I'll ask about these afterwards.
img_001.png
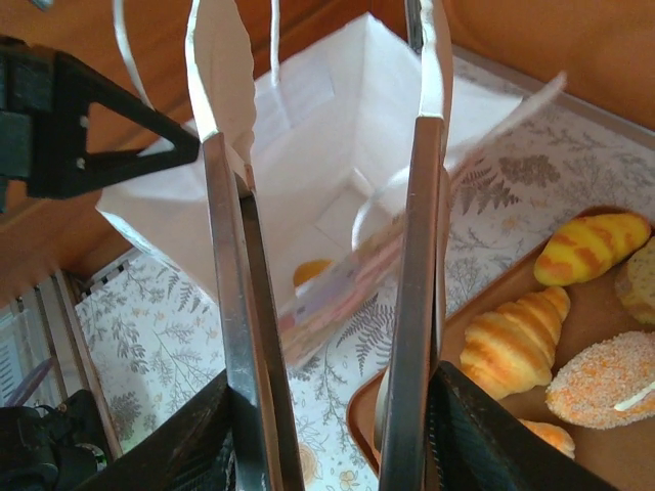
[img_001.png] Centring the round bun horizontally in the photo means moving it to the left.
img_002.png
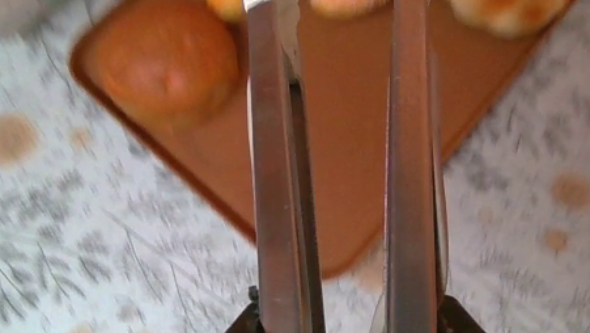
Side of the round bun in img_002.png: left.
